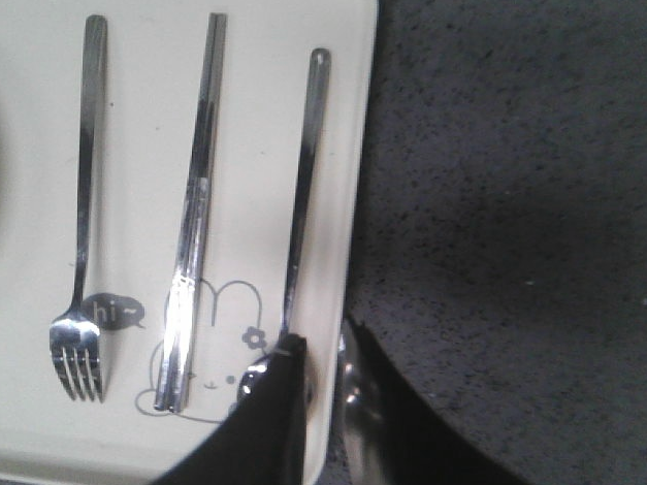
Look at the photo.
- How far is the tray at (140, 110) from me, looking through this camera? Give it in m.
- 0.244 m
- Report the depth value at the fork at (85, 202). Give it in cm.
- 24.8 cm
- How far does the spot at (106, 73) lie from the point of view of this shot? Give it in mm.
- 243 mm
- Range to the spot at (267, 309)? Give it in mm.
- 247 mm
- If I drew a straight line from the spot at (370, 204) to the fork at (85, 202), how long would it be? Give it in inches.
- 5.5 in
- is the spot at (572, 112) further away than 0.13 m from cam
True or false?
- true
